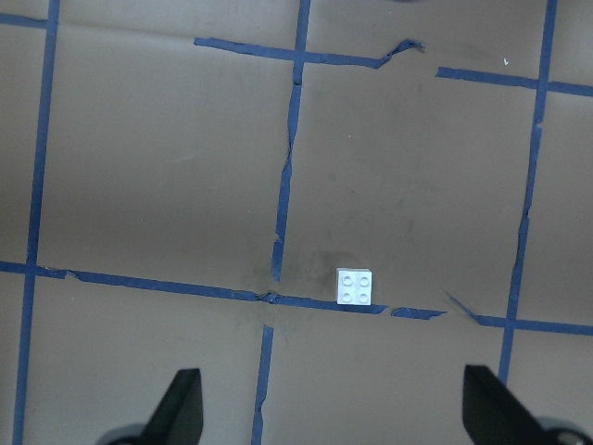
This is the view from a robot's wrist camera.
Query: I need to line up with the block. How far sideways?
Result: 4.1 cm to the right or so.
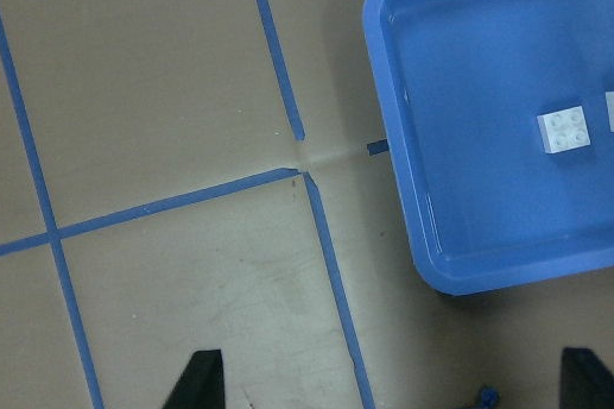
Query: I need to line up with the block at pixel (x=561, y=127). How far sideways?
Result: 16.2 cm to the right or so.
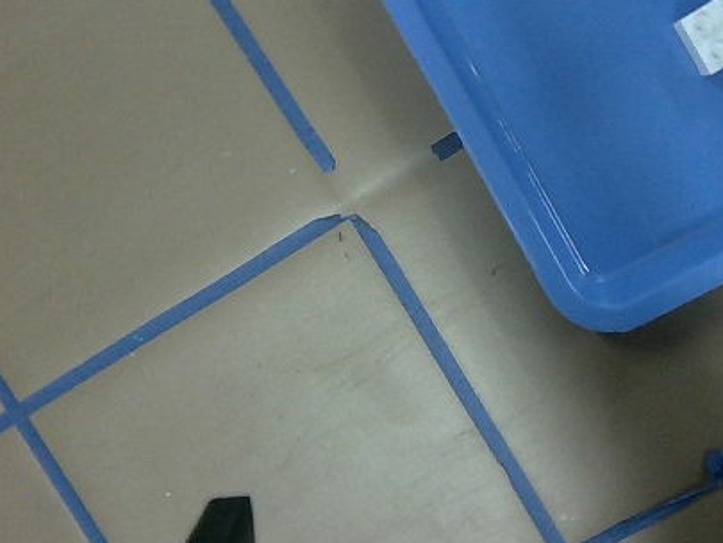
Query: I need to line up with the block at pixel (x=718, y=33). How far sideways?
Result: 13.3 cm to the right or so.
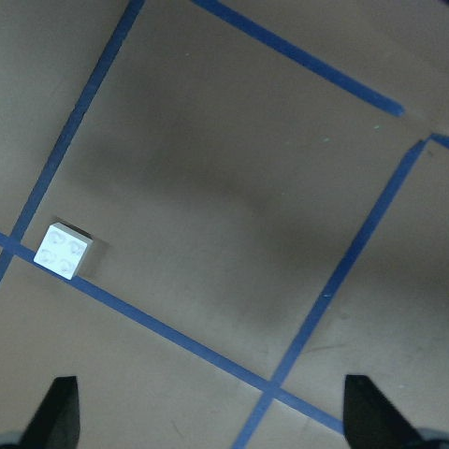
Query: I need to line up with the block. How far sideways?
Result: 10.3 cm to the left or so.
